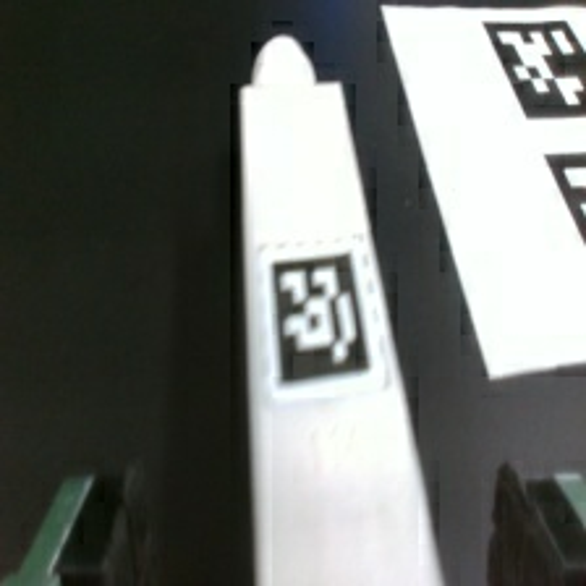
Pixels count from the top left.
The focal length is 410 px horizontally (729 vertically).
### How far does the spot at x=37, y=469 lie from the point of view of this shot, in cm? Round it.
11 cm

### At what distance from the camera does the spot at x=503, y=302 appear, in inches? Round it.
6 in

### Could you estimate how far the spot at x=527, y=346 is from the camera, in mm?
134 mm

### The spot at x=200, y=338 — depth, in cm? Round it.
13 cm

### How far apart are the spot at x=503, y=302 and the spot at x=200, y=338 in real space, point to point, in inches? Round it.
4 in

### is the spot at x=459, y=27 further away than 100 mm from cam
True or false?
true

